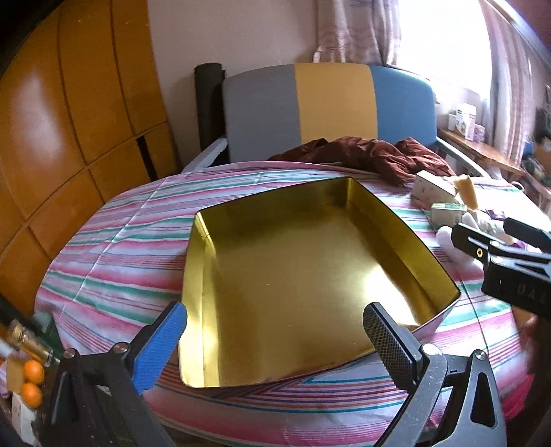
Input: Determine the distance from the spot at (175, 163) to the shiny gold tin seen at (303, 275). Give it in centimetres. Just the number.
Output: 136.5
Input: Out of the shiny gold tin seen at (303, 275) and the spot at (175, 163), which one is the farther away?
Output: spot at (175, 163)
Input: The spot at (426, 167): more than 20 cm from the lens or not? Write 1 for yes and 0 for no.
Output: 1
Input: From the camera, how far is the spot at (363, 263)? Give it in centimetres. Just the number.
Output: 26.7
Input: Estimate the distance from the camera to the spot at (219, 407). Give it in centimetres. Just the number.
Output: 15.5
